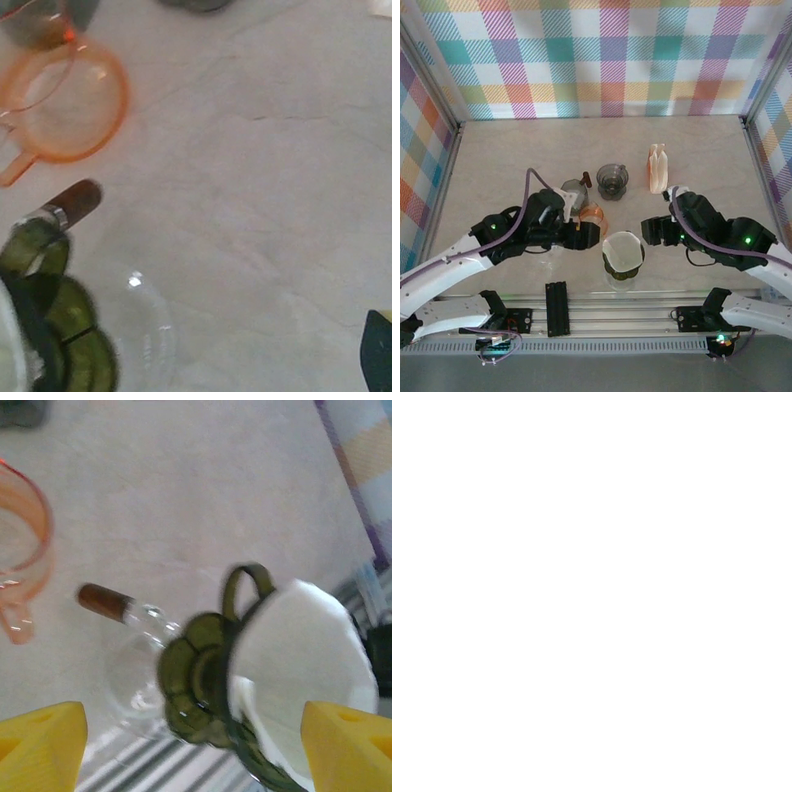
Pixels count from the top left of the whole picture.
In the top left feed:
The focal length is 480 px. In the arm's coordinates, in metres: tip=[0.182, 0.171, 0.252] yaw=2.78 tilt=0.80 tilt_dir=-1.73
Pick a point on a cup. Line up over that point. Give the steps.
Cup: at (71, 105)
Spot straight below the gripper: (240, 319)
Offset right in the image ≈ -0.128 m
Offset up in the image ≈ 0.166 m
Image right, in the arm's axes = (cos(yaw), sin(yaw)) = (cos(2.78), sin(2.78)) = (-0.935, 0.354)
Image up, in the arm's axes = (-sin(yaw), cos(yaw)) = (-0.354, -0.935)
Move = offset right * image right + offset up * image up = -0.128 * (-0.935, 0.354) + 0.166 * (-0.354, -0.935) = (0.061, -0.201) m
Goal = tip + move = (0.182, 0.171) + (0.061, -0.201) = (0.243, -0.030) m
Length of the move = sqrt(0.061^2 + (-0.201)^2) = 0.210 m
Lined up already (within 0.02 m)? 0.210 >= 0.02, so no
